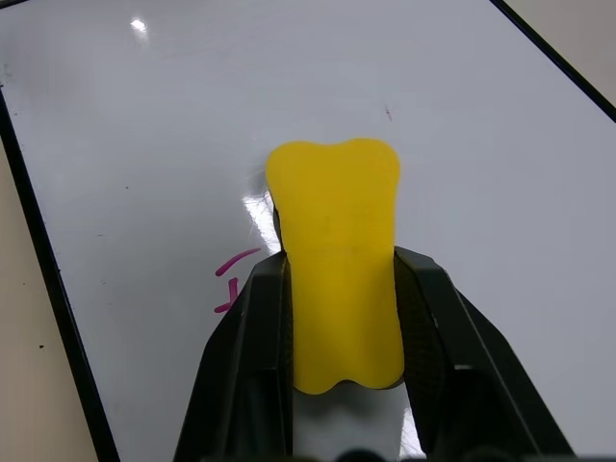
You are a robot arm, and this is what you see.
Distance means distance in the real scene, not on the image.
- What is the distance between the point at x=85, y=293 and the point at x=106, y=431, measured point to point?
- Approximately 39mm.
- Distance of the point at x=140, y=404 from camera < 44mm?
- No.
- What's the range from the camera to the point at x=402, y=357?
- I'd say 88mm.
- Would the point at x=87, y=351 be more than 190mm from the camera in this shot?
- No.
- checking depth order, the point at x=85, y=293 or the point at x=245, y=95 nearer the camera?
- Going with the point at x=85, y=293.
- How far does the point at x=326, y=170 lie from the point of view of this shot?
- Looks like 102mm.
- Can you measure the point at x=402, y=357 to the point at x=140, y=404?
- Roughly 70mm in a straight line.
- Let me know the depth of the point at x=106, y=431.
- Approximately 98mm.
